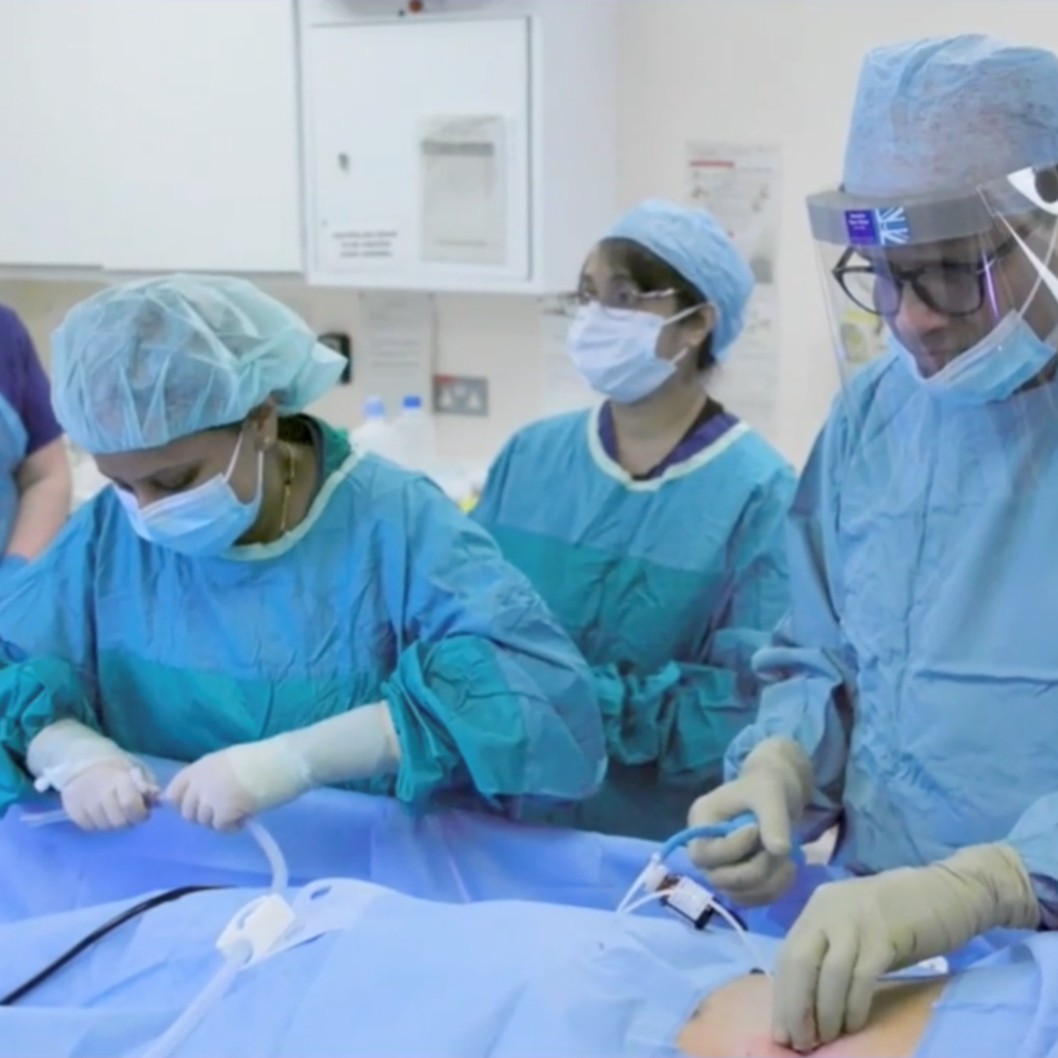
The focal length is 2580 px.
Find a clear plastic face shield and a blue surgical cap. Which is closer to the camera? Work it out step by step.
Clear plastic face shield: pixel (964, 298), depth: about 199.4 cm
Blue surgical cap: pixel (181, 361), depth: about 225.4 cm
Depths: 199.4 < 225.4
Closer to the camera: clear plastic face shield
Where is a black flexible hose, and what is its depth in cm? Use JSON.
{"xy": [98, 938], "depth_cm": 204.2}
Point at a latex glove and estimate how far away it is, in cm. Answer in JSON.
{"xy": [285, 766], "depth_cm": 220.1}
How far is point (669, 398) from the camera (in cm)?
273.6
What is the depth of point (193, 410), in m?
2.274
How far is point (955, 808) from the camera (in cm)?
203.1
